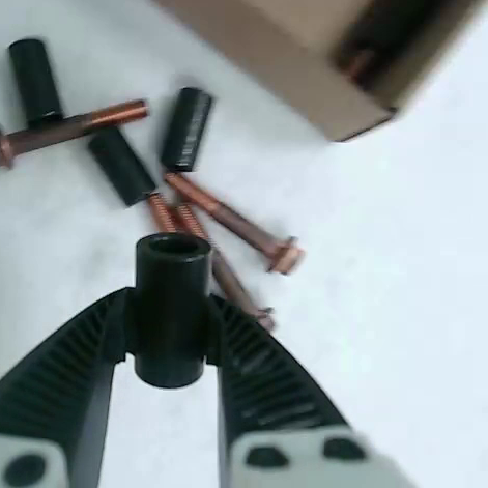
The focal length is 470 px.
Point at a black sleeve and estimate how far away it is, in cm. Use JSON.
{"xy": [172, 302], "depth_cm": 12.4}
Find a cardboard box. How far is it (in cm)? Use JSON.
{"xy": [259, 37], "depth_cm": 18.5}
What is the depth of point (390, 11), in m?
0.212
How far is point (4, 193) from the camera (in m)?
0.217
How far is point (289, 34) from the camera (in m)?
0.171
